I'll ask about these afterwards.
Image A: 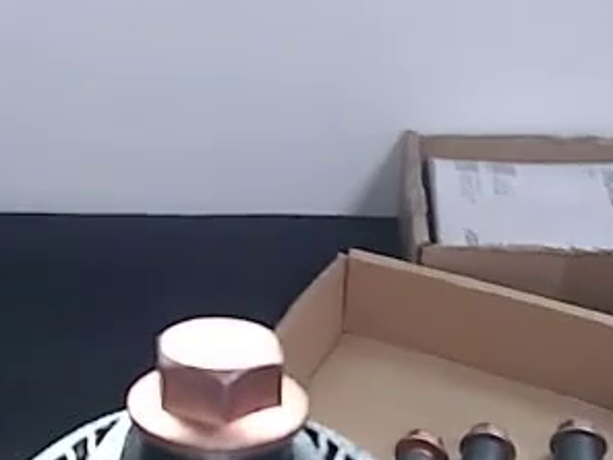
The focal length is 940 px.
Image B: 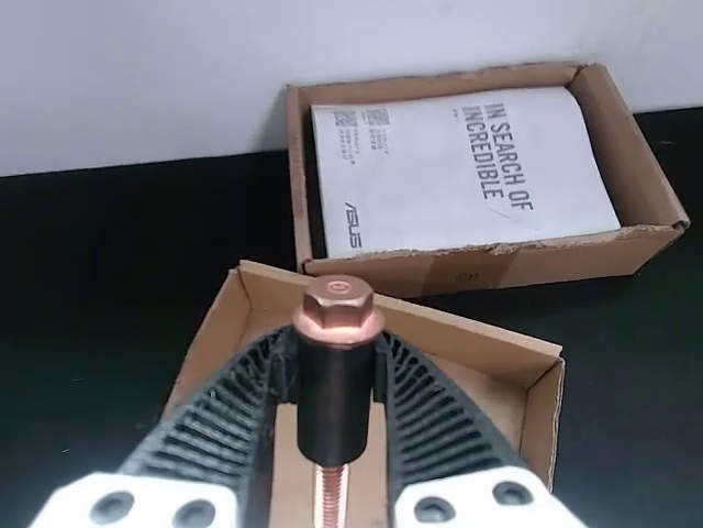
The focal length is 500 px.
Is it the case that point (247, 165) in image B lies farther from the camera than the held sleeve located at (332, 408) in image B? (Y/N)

Y.

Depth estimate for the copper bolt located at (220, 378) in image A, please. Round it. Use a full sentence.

Relative to the camera, the copper bolt located at (220, 378) in image A sits at a depth of 11cm.

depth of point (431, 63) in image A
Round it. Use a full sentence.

Point (431, 63) in image A appears at a camera distance of 47cm.

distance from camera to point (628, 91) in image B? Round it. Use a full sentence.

Point (628, 91) in image B is at a depth of 32cm.

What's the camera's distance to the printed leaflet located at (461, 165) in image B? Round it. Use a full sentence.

The printed leaflet located at (461, 165) in image B sits 27cm from the camera.

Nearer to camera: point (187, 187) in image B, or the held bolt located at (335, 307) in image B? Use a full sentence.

Between point (187, 187) in image B and the held bolt located at (335, 307) in image B, the one closer to the camera is the held bolt located at (335, 307) in image B.

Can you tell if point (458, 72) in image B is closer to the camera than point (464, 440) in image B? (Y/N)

N.

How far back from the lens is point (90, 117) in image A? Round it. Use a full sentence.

Seen from the camera, point (90, 117) in image A lies at a depth of 48cm.

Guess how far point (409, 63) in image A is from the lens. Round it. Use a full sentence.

The depth of point (409, 63) in image A is 47cm.

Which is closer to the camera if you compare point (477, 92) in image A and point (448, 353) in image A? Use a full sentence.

Weighing point (477, 92) in image A against point (448, 353) in image A for camera distance, the nearer is point (448, 353) in image A.

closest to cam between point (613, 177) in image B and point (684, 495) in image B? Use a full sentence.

Out of point (613, 177) in image B and point (684, 495) in image B, closest to the camera is point (684, 495) in image B.

